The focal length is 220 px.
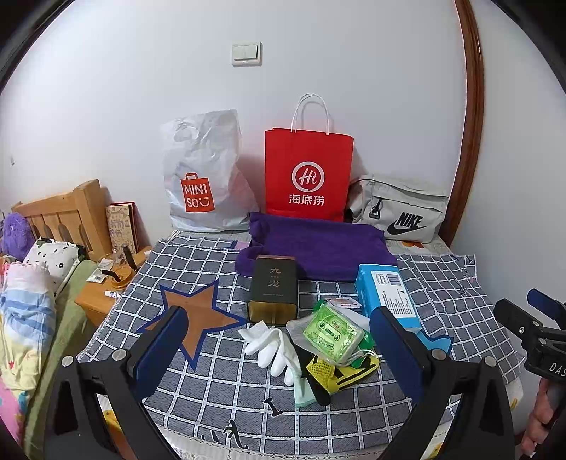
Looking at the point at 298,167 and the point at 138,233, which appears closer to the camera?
the point at 298,167

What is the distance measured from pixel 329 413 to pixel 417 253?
0.52 metres

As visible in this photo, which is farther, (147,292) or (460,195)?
(460,195)

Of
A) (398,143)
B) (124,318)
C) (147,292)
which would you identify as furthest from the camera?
(398,143)

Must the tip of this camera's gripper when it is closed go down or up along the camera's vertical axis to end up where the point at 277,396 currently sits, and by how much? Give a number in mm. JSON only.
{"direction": "down", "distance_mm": 175}

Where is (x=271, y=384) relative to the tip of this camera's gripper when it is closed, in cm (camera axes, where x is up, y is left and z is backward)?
(-16.2, 1.2, -13.5)

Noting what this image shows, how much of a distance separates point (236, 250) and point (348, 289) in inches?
11.05

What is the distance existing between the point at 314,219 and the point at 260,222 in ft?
0.49

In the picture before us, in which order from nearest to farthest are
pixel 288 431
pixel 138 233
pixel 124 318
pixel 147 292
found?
pixel 288 431 < pixel 124 318 < pixel 147 292 < pixel 138 233

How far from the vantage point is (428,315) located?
1.180 ft

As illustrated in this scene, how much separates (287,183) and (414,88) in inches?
21.90

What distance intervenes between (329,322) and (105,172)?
0.97m

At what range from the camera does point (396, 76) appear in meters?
0.46

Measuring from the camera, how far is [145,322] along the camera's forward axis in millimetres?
324

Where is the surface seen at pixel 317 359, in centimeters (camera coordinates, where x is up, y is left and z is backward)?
(-16.1, -5.3, -27.7)

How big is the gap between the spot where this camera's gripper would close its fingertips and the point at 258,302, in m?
0.20

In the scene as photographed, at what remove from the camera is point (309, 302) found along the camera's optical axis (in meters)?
0.41

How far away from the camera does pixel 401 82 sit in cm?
46.4

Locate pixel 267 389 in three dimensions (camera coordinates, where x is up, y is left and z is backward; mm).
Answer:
(-203, 17, -258)

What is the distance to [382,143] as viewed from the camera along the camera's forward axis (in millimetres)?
589

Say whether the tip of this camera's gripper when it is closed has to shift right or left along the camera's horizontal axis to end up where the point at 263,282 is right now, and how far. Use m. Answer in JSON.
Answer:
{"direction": "left", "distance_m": 0.027}

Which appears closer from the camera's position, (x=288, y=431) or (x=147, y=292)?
(x=288, y=431)

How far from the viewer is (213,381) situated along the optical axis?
262 millimetres

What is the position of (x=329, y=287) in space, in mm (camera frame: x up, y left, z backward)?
(-86, -104, -438)

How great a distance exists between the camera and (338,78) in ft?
1.60

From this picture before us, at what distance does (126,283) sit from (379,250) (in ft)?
2.17

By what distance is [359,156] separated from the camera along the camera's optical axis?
24.44 inches
